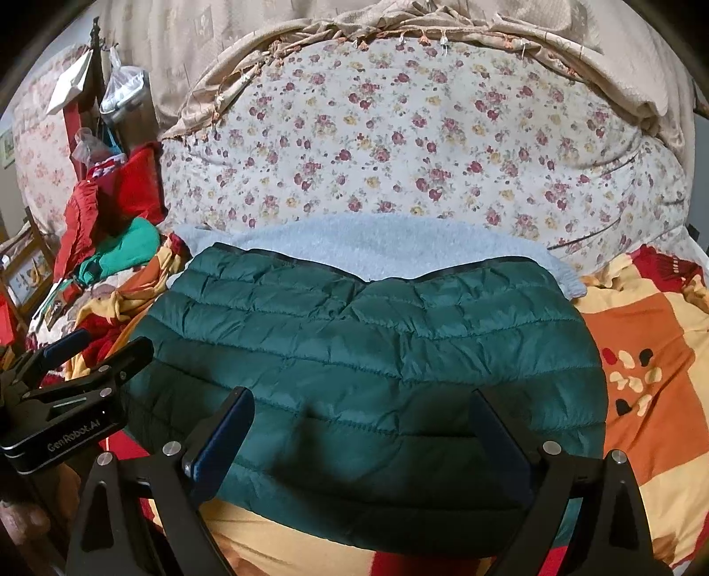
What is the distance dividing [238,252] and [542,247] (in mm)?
473

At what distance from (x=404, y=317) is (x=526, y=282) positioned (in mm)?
123

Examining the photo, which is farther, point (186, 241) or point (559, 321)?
point (186, 241)

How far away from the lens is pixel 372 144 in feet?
1.52

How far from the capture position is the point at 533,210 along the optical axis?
1.333 feet

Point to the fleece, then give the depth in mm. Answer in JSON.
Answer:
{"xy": [368, 248], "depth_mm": 460}

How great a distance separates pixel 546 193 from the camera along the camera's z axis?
398 mm

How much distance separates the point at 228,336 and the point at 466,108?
0.56m

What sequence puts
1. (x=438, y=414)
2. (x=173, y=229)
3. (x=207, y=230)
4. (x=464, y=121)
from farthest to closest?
(x=173, y=229) > (x=207, y=230) > (x=464, y=121) > (x=438, y=414)

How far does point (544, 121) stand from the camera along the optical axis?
0.35 metres

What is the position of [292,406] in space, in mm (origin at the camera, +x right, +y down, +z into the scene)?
(-40, 57, 159)

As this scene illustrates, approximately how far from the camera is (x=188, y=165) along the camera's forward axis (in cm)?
60.2

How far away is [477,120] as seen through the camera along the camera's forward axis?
39.6 centimetres

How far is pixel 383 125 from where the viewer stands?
445mm

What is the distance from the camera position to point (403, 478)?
0.421 ft

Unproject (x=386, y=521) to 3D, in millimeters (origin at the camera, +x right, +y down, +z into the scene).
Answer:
(16, 111, 115)

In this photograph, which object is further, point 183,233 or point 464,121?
point 183,233

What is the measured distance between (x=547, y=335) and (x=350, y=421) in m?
0.16
